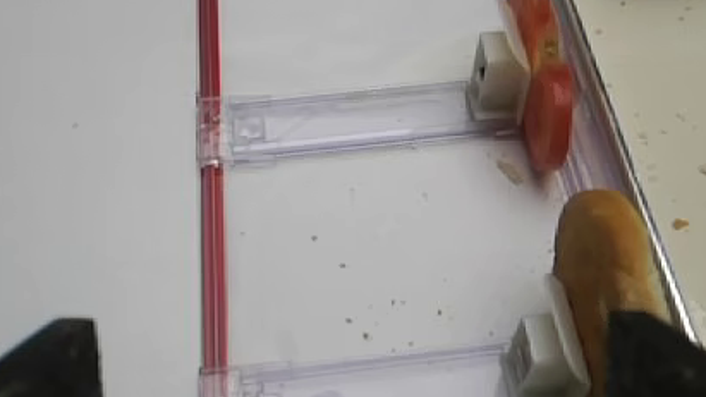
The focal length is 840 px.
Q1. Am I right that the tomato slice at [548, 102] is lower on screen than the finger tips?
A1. No.

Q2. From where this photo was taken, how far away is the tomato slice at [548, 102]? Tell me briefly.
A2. About 35.0 cm from the camera.

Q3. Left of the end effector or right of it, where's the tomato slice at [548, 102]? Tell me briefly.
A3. Right, as far as I can tell.

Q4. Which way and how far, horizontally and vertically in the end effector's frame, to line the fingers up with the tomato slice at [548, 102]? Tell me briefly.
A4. It's 8.5 cm to the right and 2.8 cm down.

